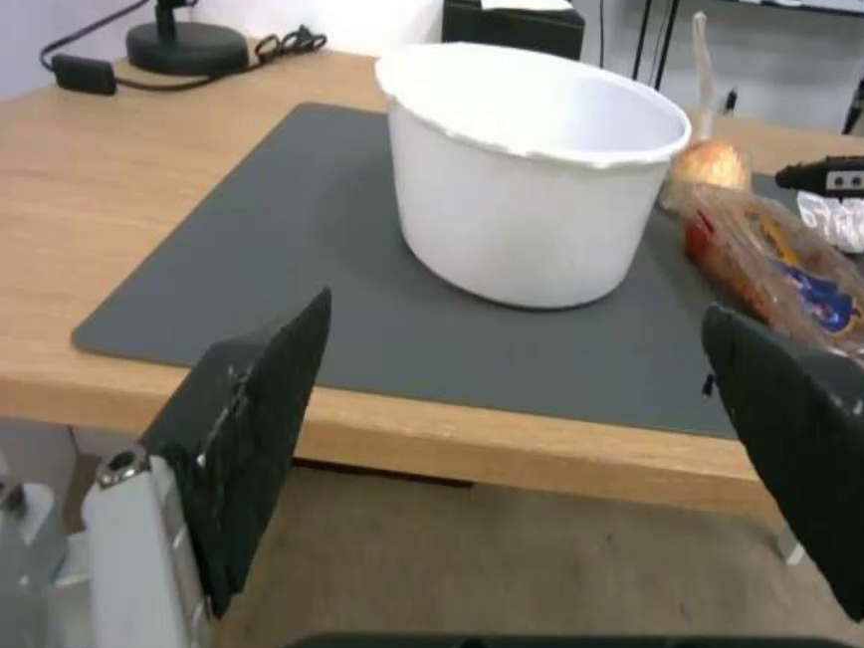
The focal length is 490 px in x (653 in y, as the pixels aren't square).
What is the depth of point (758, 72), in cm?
288.4
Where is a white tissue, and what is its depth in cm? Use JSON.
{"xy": [851, 222], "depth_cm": 46.6}
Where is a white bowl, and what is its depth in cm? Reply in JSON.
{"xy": [516, 192], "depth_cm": 28.9}
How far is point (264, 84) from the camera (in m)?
0.633
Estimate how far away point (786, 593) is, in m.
1.153
